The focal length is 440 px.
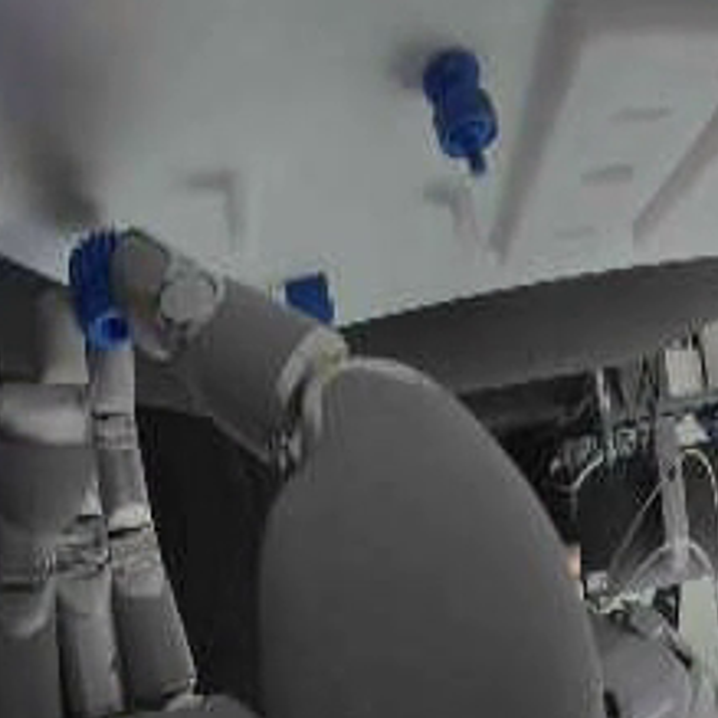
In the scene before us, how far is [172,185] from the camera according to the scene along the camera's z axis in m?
0.112

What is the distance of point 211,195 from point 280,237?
1.43 inches

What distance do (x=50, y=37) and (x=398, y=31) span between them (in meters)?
0.067

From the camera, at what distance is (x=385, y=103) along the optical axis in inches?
4.19

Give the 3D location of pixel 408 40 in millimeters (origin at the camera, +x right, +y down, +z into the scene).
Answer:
(14, -54, 90)

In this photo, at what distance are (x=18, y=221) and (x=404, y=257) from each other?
0.484 feet

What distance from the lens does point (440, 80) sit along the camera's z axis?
3.74 inches

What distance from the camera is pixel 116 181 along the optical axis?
102 millimetres

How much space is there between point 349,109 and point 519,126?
0.168ft

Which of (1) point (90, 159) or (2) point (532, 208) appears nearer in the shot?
(1) point (90, 159)

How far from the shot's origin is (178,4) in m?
0.067

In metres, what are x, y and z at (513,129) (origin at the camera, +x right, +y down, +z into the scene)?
(0.046, -0.052, 0.124)

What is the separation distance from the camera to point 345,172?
12.8cm

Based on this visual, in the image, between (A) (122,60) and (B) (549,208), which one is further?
(B) (549,208)

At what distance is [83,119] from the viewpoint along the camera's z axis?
0.080m

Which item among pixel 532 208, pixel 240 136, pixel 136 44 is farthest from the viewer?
pixel 532 208

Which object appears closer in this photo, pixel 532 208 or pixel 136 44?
pixel 136 44

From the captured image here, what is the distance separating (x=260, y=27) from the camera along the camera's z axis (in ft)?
0.255

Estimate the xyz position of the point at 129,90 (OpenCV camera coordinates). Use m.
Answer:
(-0.044, -0.047, 0.079)

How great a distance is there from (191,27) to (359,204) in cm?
8.0

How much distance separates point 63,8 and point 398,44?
66 mm

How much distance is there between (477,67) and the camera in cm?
9.6

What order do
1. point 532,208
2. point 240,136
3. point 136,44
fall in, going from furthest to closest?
point 532,208
point 240,136
point 136,44
